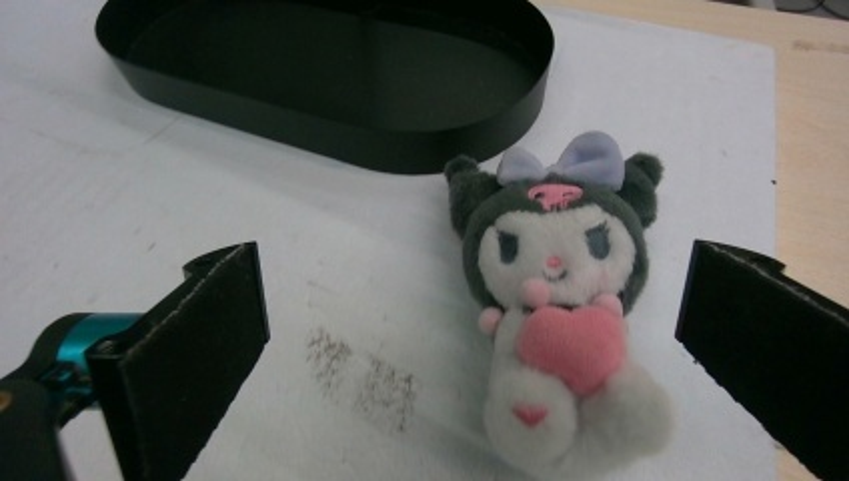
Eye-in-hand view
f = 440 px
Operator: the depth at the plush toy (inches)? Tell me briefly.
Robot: Close to 5.5 inches.
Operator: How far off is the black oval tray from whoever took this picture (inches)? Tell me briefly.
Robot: 10.6 inches from the camera.
